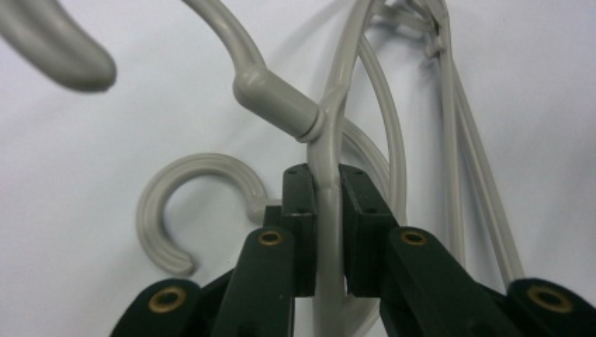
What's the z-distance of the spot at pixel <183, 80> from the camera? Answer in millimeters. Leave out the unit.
194
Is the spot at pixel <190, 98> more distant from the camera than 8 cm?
yep
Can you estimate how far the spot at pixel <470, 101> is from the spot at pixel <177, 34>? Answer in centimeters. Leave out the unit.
20.9
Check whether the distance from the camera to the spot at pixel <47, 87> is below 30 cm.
yep
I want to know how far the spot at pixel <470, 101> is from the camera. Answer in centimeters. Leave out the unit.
21.3
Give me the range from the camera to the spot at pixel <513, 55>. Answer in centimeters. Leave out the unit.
23.7
